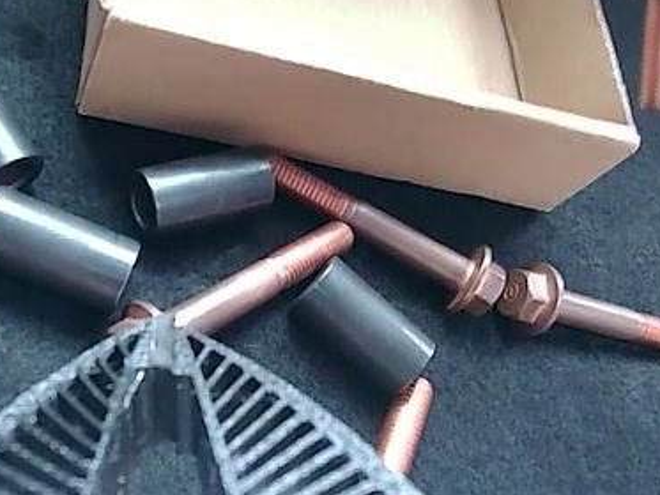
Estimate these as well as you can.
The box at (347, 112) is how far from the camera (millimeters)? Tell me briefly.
198 millimeters or so.

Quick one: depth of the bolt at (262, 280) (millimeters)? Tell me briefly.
Its depth is about 186 millimeters.

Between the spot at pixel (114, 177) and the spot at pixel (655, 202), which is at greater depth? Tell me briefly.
My answer is the spot at pixel (655, 202).

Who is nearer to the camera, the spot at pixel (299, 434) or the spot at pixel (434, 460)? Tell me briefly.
Should be the spot at pixel (299, 434).

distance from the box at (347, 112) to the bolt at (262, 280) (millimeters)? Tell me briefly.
approx 47 millimeters

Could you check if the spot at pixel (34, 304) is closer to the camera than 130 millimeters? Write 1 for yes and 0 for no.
0

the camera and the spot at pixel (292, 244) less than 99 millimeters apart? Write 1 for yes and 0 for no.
0

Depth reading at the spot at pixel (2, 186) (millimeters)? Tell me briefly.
The spot at pixel (2, 186) sits about 161 millimeters away.

